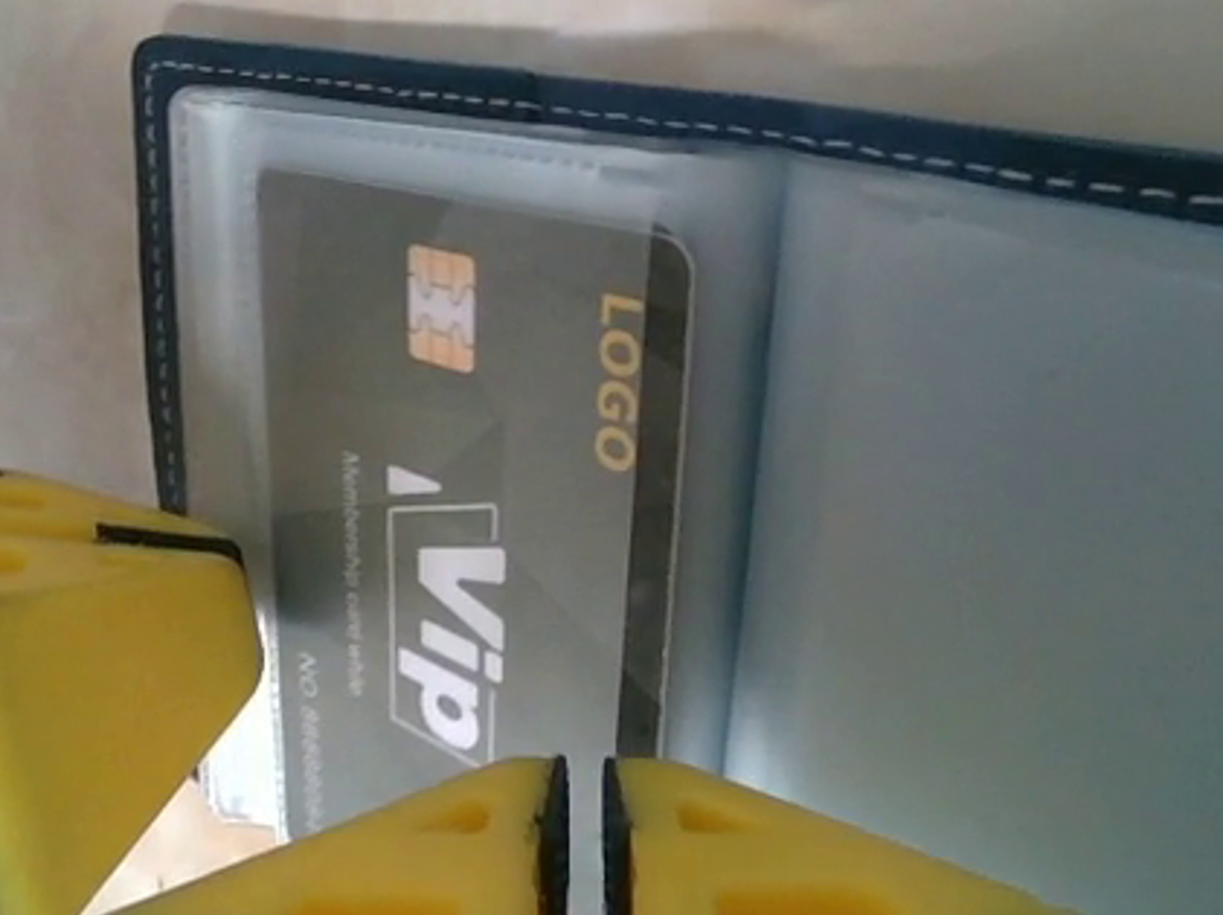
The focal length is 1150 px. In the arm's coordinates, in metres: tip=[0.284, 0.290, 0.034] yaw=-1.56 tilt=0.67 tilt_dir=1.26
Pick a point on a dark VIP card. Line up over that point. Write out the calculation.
Dark VIP card: at (474, 361)
Going straight down, the gripper lands at: (656, 756)
Error right in the image ≈ -0.020 m
Error up in the image ≈ 0.033 m
Image right, in the arm's axes = (cos(yaw), sin(yaw)) = (cos(-1.56), sin(-1.56)) = (0.011, -1.000)
Image up, in the arm's axes = (-sin(yaw), cos(yaw)) = (1.000, 0.011)
Move = error right · image right + error up · image up = -0.020 · (0.011, -1.000) + 0.033 · (1.000, 0.011) = (0.033, 0.020) m
New position = tip + move = (0.284, 0.290) + (0.033, 0.020) = (0.317, 0.310) m
Length of the move = √(0.033² + 0.020²) = 0.039 m
Lined up already (within 0.02 m)? 0.039 ≥ 0.02, so no
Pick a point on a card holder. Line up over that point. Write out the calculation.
Card holder: at (1087, 556)
Going straight down, the gripper lands at: (656, 756)
Error right in the image ≈ 0.033 m
Error up in the image ≈ 0.026 m
Image right, in the arm's axes = (cos(yaw), sin(yaw)) = (cos(-1.56), sin(-1.56)) = (0.011, -1.000)
Image up, in the arm's axes = (-sin(yaw), cos(yaw)) = (1.000, 0.011)
Move = error right · image right + error up · image up = 0.033 · (0.011, -1.000) + 0.026 · (1.000, 0.011) = (0.026, -0.033) m
New position = tip + move = (0.284, 0.290) + (0.026, -0.033) = (0.310, 0.257) m
Length of the move = √(0.026² + (-0.033)²) = 0.042 m
Lined up already (within 0.02 m)? 0.042 ≥ 0.02, so no
